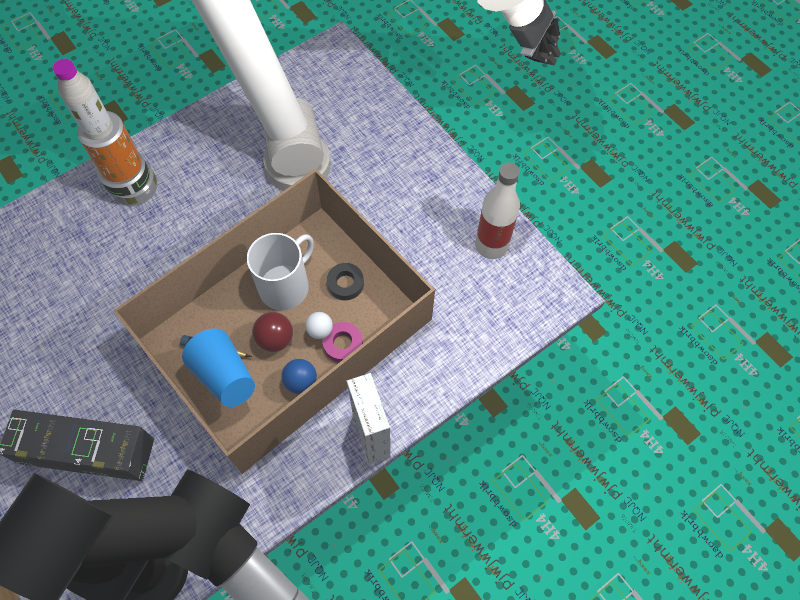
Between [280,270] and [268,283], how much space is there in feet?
0.409

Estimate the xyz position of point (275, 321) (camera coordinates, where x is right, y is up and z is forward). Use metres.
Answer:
(-0.200, -0.035, 1.225)

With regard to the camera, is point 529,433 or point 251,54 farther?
point 529,433

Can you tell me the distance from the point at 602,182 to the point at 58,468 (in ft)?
5.531

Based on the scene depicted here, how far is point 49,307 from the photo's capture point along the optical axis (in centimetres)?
130.7

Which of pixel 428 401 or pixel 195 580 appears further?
pixel 428 401

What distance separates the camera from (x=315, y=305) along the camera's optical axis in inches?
51.52

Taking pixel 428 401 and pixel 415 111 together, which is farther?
pixel 415 111

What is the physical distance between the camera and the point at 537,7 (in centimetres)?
118.9

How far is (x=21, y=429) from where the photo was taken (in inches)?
44.95

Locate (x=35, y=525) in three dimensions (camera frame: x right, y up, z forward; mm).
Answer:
(-356, -220, 743)

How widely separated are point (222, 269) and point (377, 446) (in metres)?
0.424

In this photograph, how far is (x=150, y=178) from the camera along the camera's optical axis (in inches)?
54.21

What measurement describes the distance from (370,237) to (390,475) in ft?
2.740

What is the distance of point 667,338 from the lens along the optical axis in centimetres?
206.2

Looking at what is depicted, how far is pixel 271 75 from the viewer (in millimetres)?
1157

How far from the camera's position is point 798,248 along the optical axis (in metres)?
2.180

